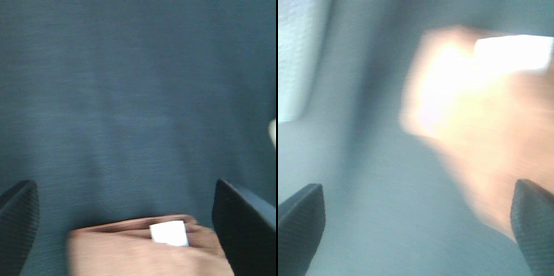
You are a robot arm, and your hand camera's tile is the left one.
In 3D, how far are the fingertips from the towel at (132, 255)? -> 20.6 cm.
